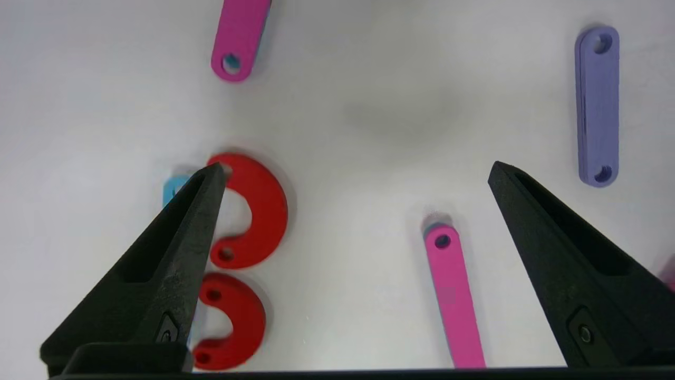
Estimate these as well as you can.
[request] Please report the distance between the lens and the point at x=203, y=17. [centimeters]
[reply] 17.4 cm.
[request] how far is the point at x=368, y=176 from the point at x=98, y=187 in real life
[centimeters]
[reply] 15.8 cm.
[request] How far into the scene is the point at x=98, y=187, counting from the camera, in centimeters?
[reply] 19.7 cm.
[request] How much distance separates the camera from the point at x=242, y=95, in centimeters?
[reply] 18.4 cm.
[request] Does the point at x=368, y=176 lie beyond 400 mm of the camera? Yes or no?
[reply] No.
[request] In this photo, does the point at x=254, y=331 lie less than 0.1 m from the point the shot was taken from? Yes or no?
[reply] No.
